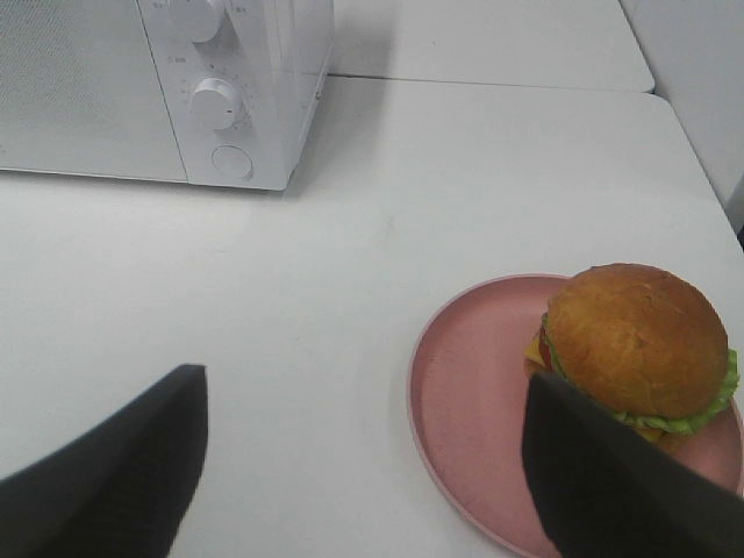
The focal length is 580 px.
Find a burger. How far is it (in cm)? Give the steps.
Position in the image: (637, 342)
Endpoints: (562, 290), (731, 403)
Apparent size = sqrt((731 - 562)^2 + (403 - 290)^2) = 203 px
Actual size: about 10.8 cm
Distance from the camera = focal length * actual size / apparent size = 580 * 10.8 / 203 = 30.9 cm
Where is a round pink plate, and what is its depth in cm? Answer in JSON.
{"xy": [464, 395], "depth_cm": 37.5}
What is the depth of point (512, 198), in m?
0.532
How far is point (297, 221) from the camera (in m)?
0.514
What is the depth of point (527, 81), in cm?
67.4
